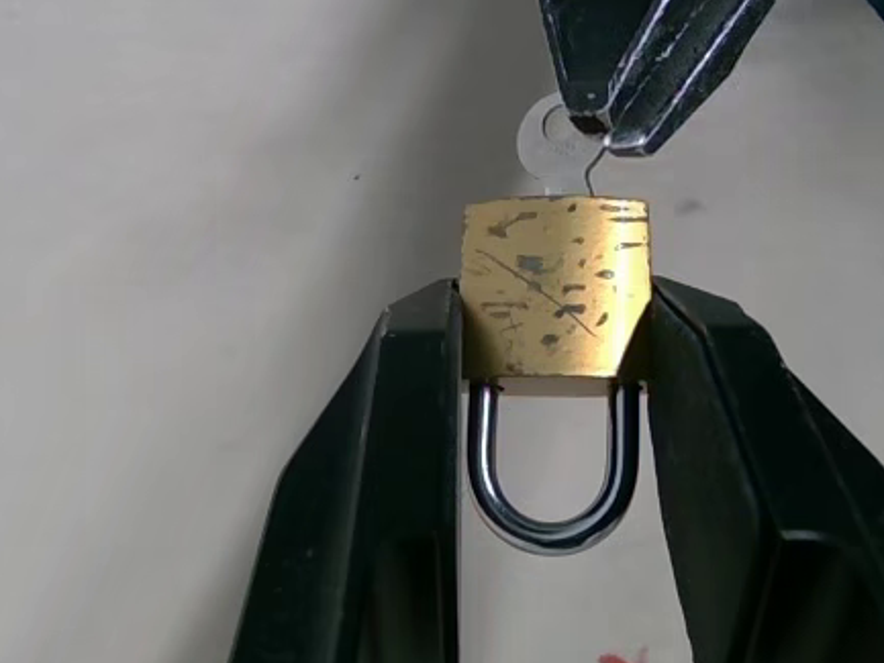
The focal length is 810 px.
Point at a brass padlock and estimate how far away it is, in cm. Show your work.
Position in the image: (552, 268)
Edge pixels: (555, 196), (555, 553)
Size in the image = 553 - 196 = 357 px
Actual size ~ 4.0 cm
Depth = focal length * actual size / size in the image = 810 * 4.0 / 357 = 9.1 cm
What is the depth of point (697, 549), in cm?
7.5
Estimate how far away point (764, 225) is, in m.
0.215
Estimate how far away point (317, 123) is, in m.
0.220
